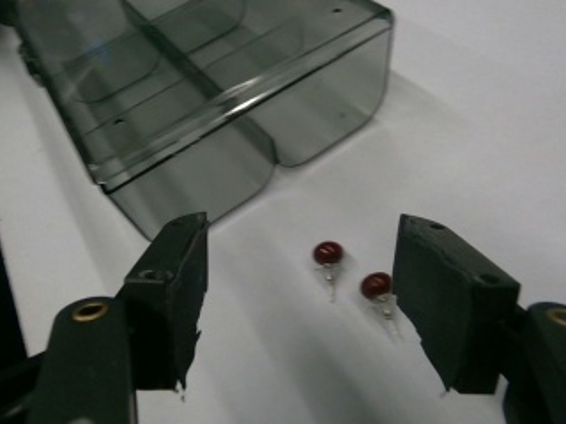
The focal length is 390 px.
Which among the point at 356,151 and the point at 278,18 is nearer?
the point at 356,151

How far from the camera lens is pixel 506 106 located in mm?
175

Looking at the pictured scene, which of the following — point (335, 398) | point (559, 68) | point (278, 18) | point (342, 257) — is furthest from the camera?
point (278, 18)

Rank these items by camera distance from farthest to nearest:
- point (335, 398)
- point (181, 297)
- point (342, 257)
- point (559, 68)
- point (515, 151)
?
point (559, 68) > point (515, 151) > point (342, 257) > point (335, 398) > point (181, 297)

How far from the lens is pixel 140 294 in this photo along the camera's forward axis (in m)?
0.07

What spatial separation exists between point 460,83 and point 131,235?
0.17m

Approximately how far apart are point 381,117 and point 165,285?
0.476 ft

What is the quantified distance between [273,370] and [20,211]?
0.15 meters

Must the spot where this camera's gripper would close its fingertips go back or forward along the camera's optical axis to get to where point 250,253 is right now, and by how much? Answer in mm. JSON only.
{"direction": "forward", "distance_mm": 38}

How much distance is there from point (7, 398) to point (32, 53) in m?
0.17

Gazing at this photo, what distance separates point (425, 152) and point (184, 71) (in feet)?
0.41

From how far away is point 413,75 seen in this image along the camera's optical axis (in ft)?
0.65

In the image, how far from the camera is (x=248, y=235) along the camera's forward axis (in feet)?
0.51

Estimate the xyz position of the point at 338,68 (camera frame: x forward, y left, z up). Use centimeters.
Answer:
(14.3, -2.0, 5.3)

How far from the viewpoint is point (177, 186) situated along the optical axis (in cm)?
13.3

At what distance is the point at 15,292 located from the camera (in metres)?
0.16

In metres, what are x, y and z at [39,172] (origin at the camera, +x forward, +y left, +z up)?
(0.196, 0.129, 0.021)

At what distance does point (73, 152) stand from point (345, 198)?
0.15 meters

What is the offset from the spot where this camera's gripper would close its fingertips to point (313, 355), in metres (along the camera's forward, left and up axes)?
(0.013, -0.007, -0.041)

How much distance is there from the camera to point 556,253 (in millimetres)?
134

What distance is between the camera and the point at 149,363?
0.227ft

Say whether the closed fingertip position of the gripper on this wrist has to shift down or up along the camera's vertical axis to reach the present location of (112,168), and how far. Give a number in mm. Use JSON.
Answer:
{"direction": "up", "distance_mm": 20}

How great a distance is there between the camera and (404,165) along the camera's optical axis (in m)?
0.17

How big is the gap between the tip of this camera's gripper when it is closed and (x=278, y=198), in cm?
5.3

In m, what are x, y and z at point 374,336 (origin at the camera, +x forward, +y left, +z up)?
(0.127, -0.029, -0.041)

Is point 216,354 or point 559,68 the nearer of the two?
point 216,354

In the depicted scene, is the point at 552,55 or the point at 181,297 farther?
the point at 552,55
